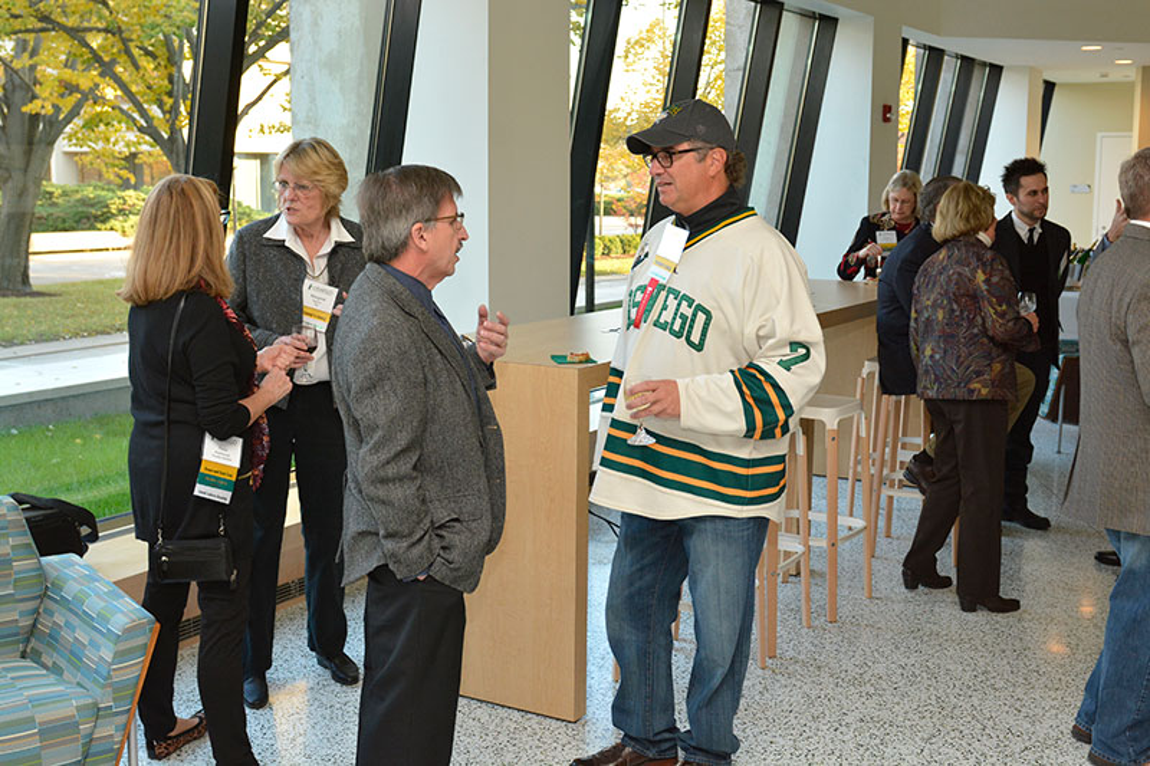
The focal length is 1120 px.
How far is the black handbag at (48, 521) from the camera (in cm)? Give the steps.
Edge pixels: (9, 494), (98, 537)
Physical span ≈ 27.4 cm
Span in pixels = √((98 - 9)² + (537 - 494)²) = 99 px
Distance = focal length × physical span / span in pixels = 1120 × 27.4 / 99 = 310.0 cm
